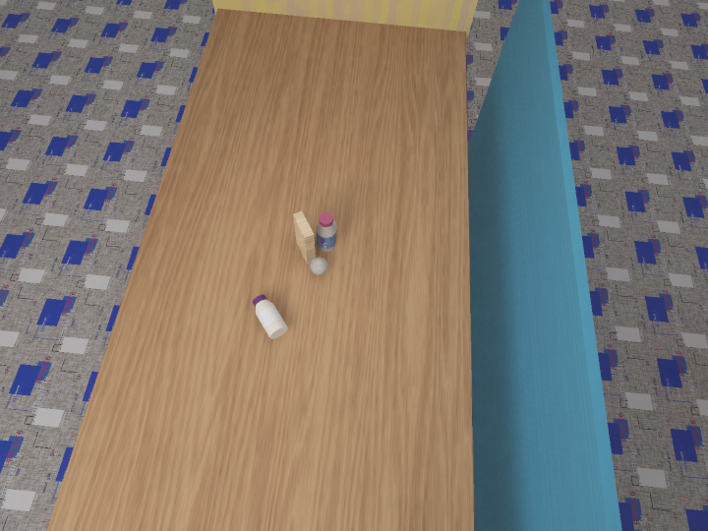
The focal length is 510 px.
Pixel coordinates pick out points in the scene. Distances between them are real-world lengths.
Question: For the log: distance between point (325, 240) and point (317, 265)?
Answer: 0.06 metres.

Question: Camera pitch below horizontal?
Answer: 62°.

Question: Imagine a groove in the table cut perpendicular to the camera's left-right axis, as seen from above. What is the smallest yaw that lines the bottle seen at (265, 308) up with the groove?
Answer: 37°.

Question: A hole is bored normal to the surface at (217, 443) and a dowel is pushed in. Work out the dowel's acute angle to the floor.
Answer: 90°.

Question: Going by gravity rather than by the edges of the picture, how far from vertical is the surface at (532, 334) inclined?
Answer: 0°.

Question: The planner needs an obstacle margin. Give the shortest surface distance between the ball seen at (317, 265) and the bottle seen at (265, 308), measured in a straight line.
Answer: 0.11 metres.

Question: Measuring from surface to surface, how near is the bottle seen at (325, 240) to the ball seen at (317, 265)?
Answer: 0.03 metres.

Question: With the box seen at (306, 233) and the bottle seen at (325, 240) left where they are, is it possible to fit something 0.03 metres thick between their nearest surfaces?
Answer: Nope.

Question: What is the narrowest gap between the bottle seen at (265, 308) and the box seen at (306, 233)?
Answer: 0.12 metres.

